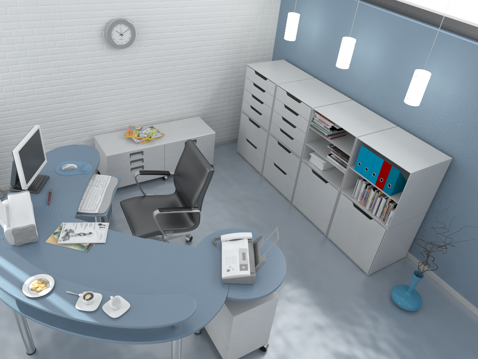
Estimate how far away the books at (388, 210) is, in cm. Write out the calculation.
Edges: (395, 202), (382, 220)
Real size ~ 18.8 cm
Size in pixels = sqrt((395 - 382)**2 + (220 - 202)**2) = 22 px
Focal length ~ 410 px
Distance from the camera = focal length * real size / size in pixels = 410 * 18.8 / 22 = 350.4 cm
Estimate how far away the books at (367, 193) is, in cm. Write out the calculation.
Edges: (370, 184), (362, 204)
Real size ~ 19.0 cm
Size in pixels = sqrt((370 - 362)**2 + (204 - 184)**2) = 22 px
Distance from the camera = focal length * real size / size in pixels = 410 * 19.0 / 22 = 354.1 cm
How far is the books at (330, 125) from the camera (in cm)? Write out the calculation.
Edges: (315, 113), (344, 132)
Real size ~ 32.7 cm
Size in pixels = sqrt((344 - 315)**2 + (132 - 113)**2) = 35 px
Distance from the camera = focal length * real size / size in pixels = 410 * 32.7 / 35 = 383.1 cm
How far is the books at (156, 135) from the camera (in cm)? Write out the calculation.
Edges: (133, 140), (159, 130)
Real size ~ 29.6 cm
Size in pixels = sqrt((159 - 133)**2 + (140 - 130)**2) = 28 px
Distance from the camera = focal length * real size / size in pixels = 410 * 29.6 / 28 = 433.4 cm
